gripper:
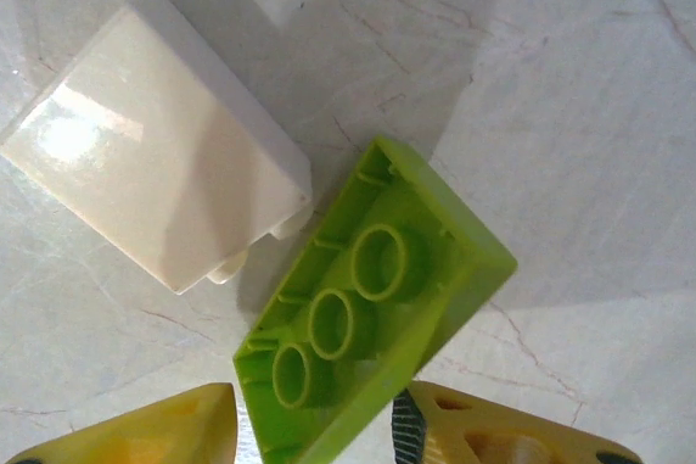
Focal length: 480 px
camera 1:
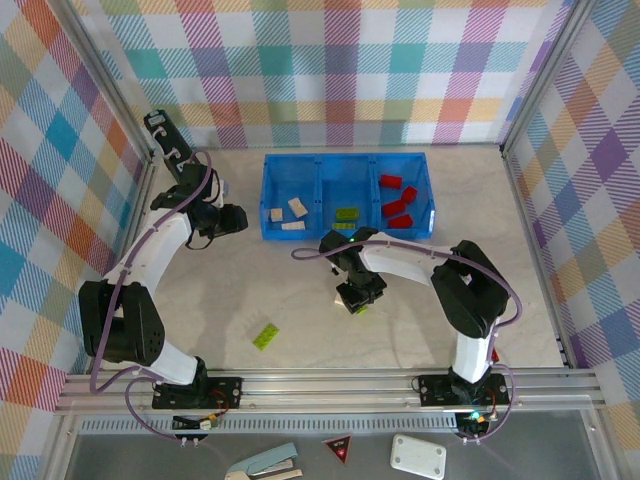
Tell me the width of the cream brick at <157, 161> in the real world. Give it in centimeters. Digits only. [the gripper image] 3.8
